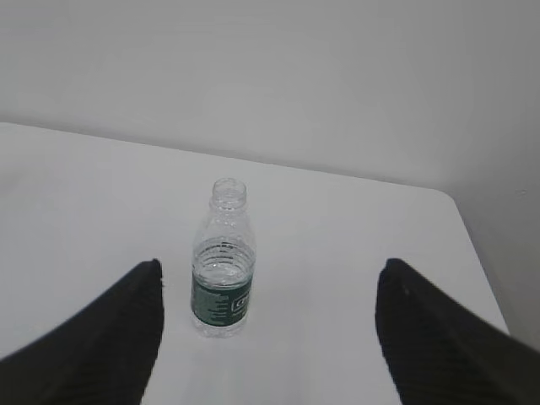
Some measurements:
**In this image, is the bottle narrower than 0.089 meters?**
yep

**Distance of the bottle from the lens?**
0.370 meters

